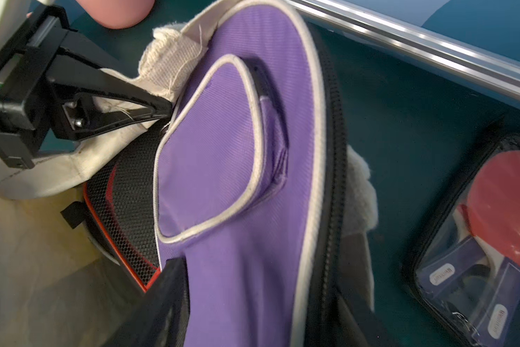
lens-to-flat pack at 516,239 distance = 29 centimeters.
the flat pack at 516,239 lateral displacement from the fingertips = 34 centimeters right.
